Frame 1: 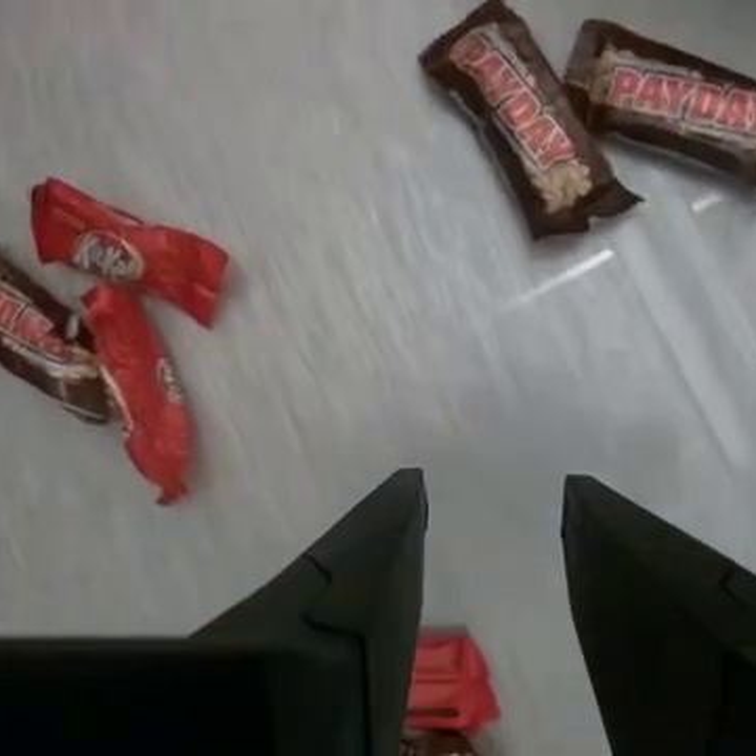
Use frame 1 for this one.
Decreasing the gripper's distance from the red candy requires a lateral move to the left.
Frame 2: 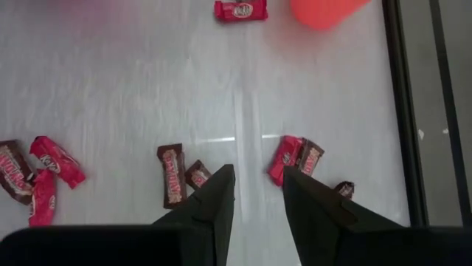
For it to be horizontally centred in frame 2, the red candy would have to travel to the right.
